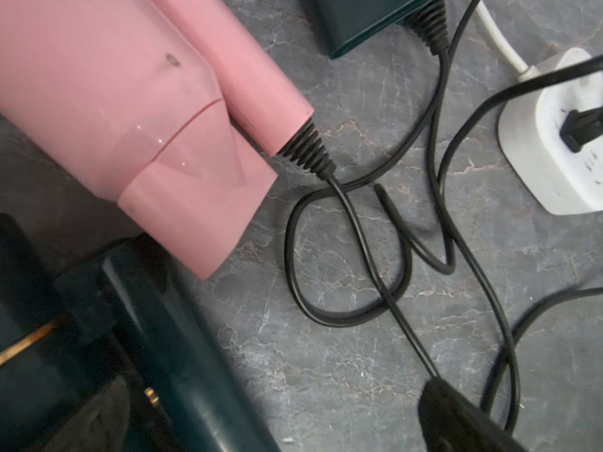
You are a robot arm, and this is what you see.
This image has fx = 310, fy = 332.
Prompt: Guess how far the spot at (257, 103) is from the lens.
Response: 14.1 centimetres.

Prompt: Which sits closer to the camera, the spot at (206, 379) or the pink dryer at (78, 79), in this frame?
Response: The pink dryer at (78, 79).

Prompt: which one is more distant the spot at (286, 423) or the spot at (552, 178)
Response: The spot at (552, 178).

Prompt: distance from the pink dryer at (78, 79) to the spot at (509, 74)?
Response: 29.9 centimetres.

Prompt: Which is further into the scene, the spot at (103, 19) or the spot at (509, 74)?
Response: The spot at (509, 74).

